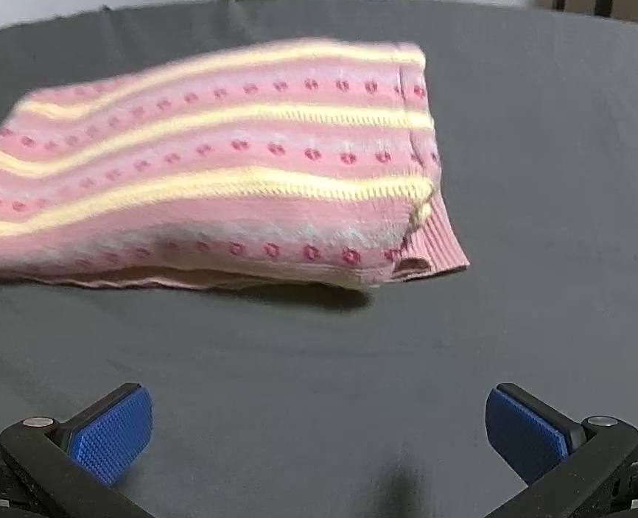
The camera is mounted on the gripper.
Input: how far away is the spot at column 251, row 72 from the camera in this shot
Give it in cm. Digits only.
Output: 29
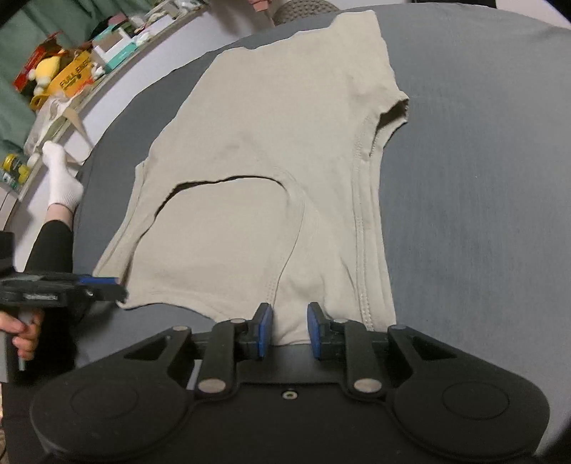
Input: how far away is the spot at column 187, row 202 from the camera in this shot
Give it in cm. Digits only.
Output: 24
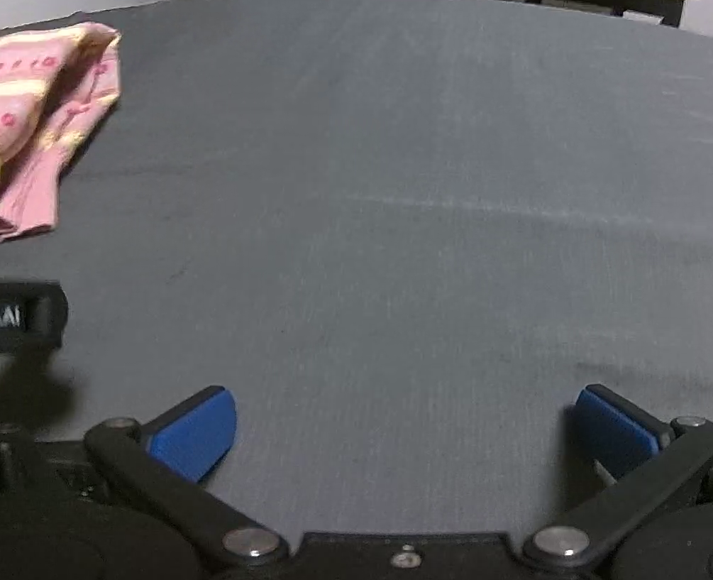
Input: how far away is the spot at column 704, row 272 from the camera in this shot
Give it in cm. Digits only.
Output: 18
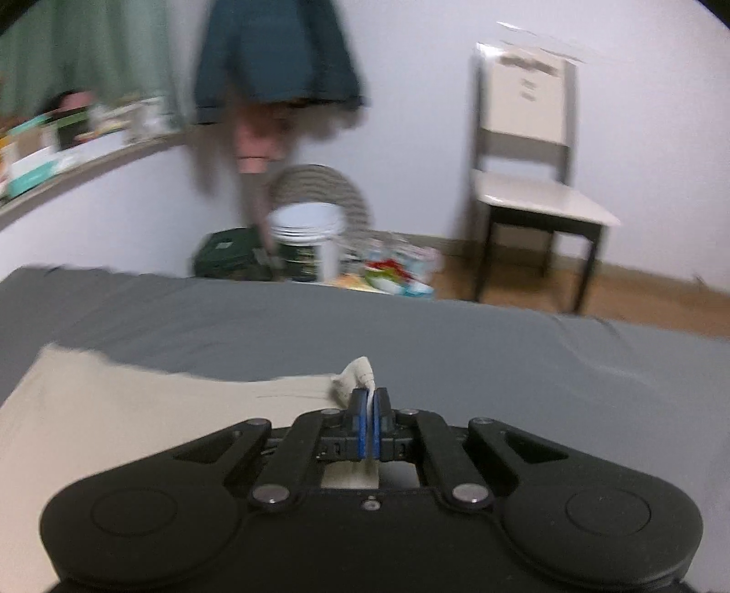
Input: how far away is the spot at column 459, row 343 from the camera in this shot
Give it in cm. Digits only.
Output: 25
